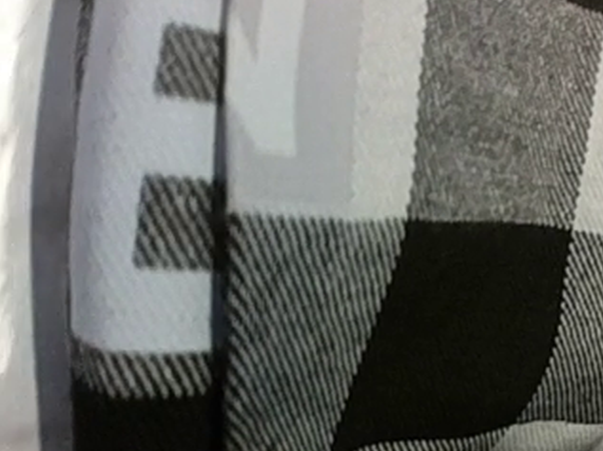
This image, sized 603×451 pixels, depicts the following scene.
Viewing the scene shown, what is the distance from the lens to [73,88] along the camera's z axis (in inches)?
2.70

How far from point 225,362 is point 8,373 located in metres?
0.026

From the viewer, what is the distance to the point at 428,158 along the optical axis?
7.6cm

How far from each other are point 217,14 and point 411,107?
2.6 centimetres

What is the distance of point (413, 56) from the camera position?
72 millimetres

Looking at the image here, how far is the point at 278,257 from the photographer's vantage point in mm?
66

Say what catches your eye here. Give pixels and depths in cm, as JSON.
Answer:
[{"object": "cloth", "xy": [484, 198], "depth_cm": 8.1}]

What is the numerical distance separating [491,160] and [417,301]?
0.021m

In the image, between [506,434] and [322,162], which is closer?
[322,162]

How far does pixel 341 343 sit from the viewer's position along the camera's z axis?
0.074 metres

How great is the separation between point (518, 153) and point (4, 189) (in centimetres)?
6.4

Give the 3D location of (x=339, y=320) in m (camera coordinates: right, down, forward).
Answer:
(0.004, 0.011, 0.073)

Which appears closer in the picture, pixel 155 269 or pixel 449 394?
pixel 155 269

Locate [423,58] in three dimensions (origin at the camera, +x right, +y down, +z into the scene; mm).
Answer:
(14, -20, 73)

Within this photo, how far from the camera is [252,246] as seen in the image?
0.209ft

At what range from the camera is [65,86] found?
0.068 metres

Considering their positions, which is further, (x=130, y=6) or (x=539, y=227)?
(x=539, y=227)

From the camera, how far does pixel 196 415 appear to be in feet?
0.203
